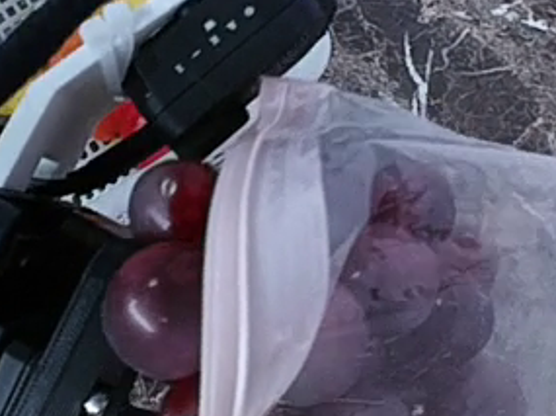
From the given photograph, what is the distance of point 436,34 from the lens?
0.463 meters

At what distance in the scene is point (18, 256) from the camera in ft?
0.408

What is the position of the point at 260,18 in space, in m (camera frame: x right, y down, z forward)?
(-0.003, -0.042, 0.144)

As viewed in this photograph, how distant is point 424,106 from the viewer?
44.2 centimetres

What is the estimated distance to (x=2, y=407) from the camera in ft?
0.368

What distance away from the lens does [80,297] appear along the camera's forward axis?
11.6 cm

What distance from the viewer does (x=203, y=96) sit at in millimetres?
138

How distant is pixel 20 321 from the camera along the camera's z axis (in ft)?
0.394

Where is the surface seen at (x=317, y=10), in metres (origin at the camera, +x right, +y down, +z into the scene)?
(0.009, -0.044, 0.146)

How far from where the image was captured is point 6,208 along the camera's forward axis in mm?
115

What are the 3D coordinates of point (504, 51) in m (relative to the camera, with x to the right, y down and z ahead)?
(0.162, -0.106, 0.448)

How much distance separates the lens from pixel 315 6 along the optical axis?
14.5 cm
